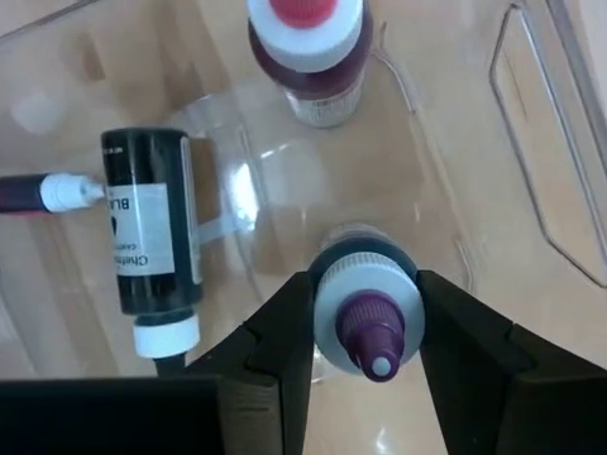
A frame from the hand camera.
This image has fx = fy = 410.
Q: At what distance from the camera does the spot at (563, 91) appear? Use mm. Digits only.
A: 181
Q: At what distance from the camera does the red-capped bottle at (306, 46) appear? Use mm. Digits only.
A: 96
Q: At what distance from the camera does the purple cap at (366, 315) appear? Use mm. Digits only.
A: 88
Q: At what distance from the camera does the dark bottle at (149, 240) appear? Use mm. Digits only.
A: 171
